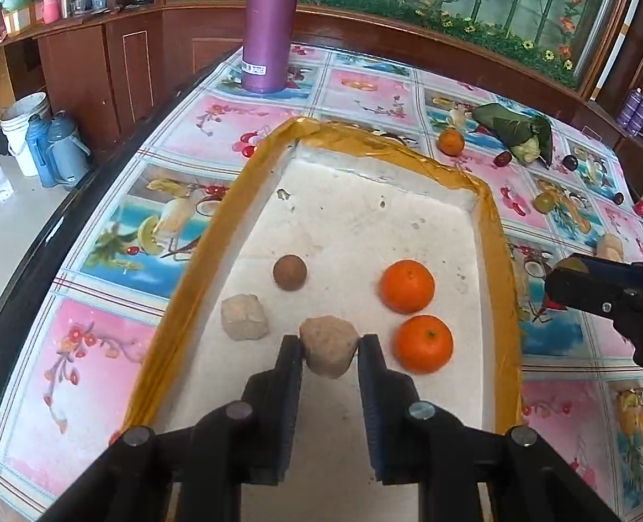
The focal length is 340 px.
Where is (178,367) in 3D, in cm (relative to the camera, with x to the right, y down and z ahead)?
(-7.2, 5.4, 15.5)

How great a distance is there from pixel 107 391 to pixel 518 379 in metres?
0.235

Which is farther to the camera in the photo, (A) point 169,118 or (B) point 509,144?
(B) point 509,144

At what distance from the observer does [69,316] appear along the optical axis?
0.583 feet

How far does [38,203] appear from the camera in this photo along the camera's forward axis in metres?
1.152

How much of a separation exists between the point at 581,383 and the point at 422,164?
234 millimetres

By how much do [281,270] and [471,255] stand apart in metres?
0.161

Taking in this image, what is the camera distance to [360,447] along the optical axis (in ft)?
0.534

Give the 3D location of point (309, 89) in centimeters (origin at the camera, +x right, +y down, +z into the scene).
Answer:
(-1.7, -23.7, 42.7)

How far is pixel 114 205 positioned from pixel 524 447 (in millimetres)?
295

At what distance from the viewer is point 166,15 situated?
0.956 meters

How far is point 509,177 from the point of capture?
1.203 feet

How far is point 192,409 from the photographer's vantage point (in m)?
0.161

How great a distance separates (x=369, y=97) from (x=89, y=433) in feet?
1.581

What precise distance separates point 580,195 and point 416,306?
1.302 feet

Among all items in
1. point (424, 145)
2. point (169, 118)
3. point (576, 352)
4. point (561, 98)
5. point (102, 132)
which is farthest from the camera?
point (102, 132)

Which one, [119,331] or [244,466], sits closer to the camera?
[244,466]

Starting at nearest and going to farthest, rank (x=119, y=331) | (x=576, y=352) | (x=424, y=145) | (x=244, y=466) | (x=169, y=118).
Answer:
(x=244, y=466) → (x=119, y=331) → (x=576, y=352) → (x=169, y=118) → (x=424, y=145)

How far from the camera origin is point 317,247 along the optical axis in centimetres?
24.5

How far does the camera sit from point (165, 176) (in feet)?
0.887

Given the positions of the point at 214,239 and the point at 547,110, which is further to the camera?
the point at 547,110

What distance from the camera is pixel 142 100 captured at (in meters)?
1.191

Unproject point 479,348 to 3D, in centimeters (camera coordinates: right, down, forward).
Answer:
(10.8, 6.0, 21.0)
